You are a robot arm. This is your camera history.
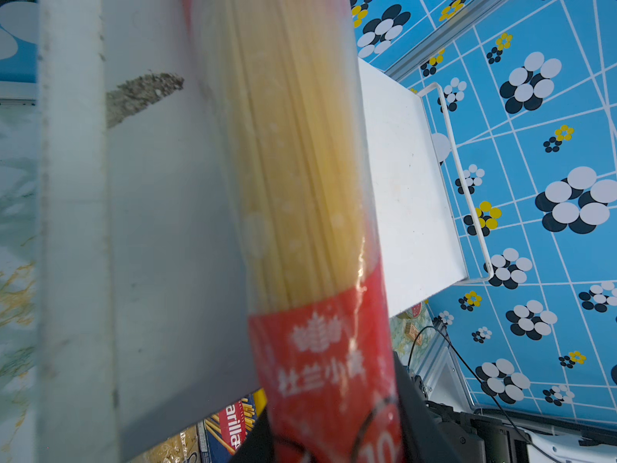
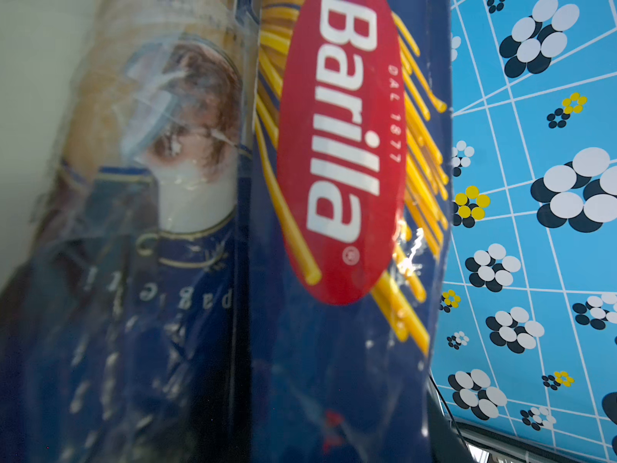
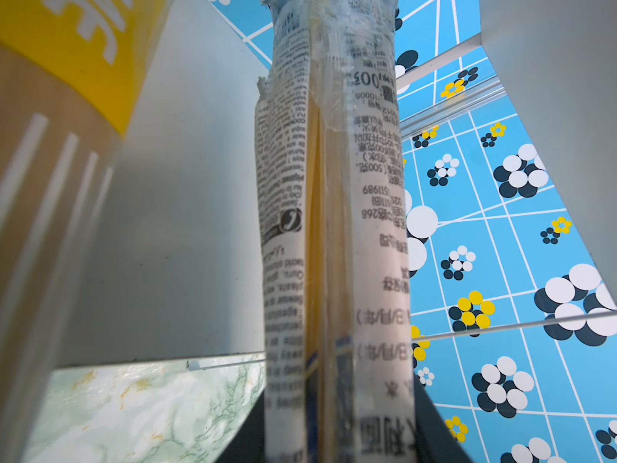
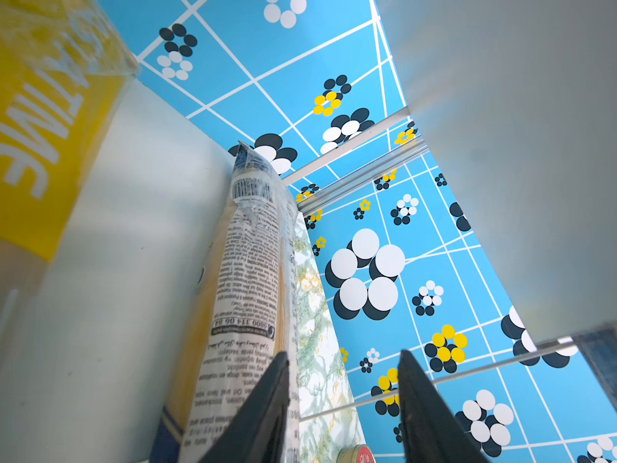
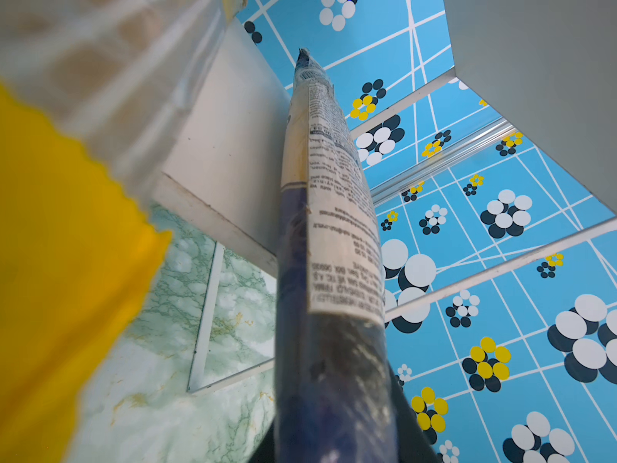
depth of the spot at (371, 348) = 6 cm
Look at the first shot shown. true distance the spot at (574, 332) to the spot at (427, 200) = 70 cm
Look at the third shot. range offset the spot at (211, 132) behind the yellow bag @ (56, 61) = 8 cm
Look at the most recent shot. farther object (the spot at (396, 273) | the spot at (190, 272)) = the spot at (396, 273)
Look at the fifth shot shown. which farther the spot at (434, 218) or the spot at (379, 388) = the spot at (434, 218)
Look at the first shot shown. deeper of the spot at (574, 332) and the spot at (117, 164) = the spot at (574, 332)
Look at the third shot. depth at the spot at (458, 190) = 57 cm
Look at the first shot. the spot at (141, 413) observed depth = 9 cm
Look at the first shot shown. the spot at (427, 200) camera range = 23 cm
